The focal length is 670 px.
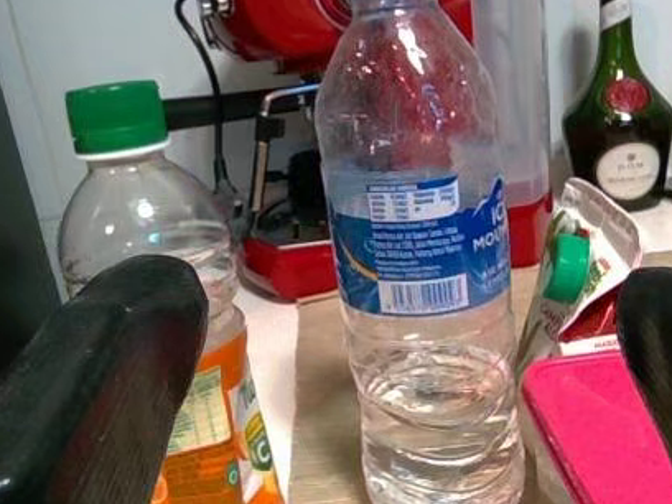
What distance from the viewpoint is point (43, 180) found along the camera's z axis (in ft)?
2.240

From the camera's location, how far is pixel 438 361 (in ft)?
0.725

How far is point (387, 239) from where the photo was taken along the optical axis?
0.204 meters

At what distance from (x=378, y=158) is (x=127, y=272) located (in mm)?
122

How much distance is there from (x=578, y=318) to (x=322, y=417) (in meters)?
0.150

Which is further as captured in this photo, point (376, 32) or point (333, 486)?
point (333, 486)

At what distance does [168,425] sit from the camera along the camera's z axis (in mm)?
90

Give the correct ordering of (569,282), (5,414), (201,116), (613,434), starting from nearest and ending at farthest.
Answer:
1. (5,414)
2. (613,434)
3. (569,282)
4. (201,116)

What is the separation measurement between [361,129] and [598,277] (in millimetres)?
111

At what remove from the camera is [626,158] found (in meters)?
0.588

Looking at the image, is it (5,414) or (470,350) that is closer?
(5,414)

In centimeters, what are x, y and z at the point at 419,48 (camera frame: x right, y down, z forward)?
(2.5, -6.1, 19.8)

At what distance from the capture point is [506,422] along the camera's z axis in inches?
9.51

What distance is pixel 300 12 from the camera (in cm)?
45.5

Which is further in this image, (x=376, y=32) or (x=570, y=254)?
(x=570, y=254)

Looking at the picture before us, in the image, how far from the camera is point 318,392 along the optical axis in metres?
0.373

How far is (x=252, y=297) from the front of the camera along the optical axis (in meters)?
0.540

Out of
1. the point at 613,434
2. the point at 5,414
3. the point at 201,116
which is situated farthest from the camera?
the point at 201,116

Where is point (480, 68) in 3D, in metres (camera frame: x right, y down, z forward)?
(0.046, -0.058, 0.209)

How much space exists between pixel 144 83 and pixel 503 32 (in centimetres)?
33.6

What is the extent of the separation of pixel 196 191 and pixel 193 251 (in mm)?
20

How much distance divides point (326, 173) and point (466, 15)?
0.295m

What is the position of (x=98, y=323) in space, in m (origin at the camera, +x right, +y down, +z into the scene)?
(-0.025, 0.008, 0.073)
